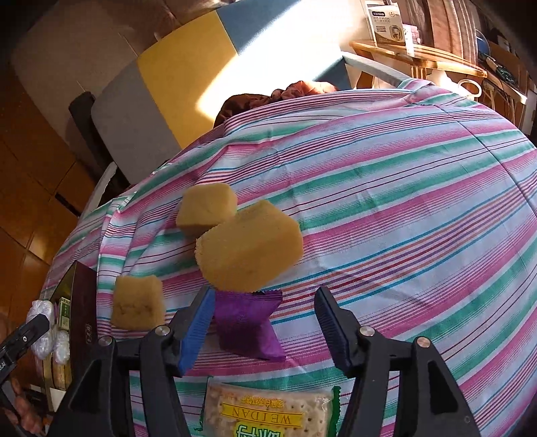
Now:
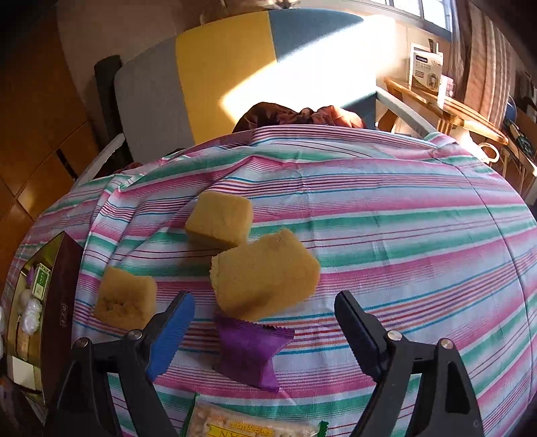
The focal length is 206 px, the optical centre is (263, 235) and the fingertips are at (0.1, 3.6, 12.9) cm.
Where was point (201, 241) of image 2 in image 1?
[195, 233]
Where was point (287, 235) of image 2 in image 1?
[263, 205]
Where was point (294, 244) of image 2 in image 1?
[269, 211]
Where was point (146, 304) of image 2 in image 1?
[153, 300]
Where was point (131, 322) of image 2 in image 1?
[144, 320]
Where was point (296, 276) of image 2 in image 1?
[275, 239]
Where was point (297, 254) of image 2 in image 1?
[273, 219]
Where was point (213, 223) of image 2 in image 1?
[198, 213]
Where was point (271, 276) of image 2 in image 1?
[249, 243]
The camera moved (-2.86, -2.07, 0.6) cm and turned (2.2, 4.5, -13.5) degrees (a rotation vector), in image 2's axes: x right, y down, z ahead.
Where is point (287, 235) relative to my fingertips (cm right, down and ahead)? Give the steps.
Same point in image 1: (263, 205)
Lens distortion: small
Corrected for the turn = (263, 205) rotated by (-2.2, -4.5, 13.5) degrees = (253, 212)
Parallax in x = 253 − 287 = -34 px
Pixels from centre = 253 − 263 = -10 px
Depth = (focal length × move right − pixels from centre × move ahead) / parallax = (206 × (-2.86) − (-10) × 0.6) / (-34) = (-589.16 − (-6)) / (-34) = -583.16 / (-34) = 17.2 cm
Right of the camera = (x − centre x) × depth / focal length = (287 − 263) × 17.2 / 206 = 2.0 cm
Down from the camera = (y − centre y) × depth / focal length = (235 − 235) × 17.2 / 206 = 0.0 cm
From the fingertips = (right, down, depth) − fingertips = (2.0, 0.0, 17.2) − (0.1, 3.6, 12.9) = (1.9, -3.6, 4.3) cm
Would closing now pinch that exact spot? no
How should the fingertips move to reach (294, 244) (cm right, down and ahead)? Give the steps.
Same point in image 1: (269, 211)
Lens distortion: small
Corrected for the turn = (269, 211) rotated by (-2.2, -4.5, 13.5) degrees = (257, 219)
Parallax in x = 257 − 294 = -37 px
Pixels from centre = 257 − 263 = -6 px
Depth = (focal length × move right − pixels from centre × move ahead) / parallax = (206 × (-2.86) − (-6) × 0.6) / (-37) = (-589.16 − (-3.6)) / (-37) = -585.56 / (-37) = 15.8 cm
Right of the camera = (x − centre x) × depth / focal length = (294 − 263) × 15.8 / 206 = 2.4 cm
Down from the camera = (y − centre y) × depth / focal length = (244 − 235) × 15.8 / 206 = 0.7 cm
From the fingertips = (right, down, depth) − fingertips = (2.4, 0.7, 15.8) − (0.1, 3.6, 12.9) = (2.3, -2.9, 2.9) cm
Would closing now pinch that exact spot? no
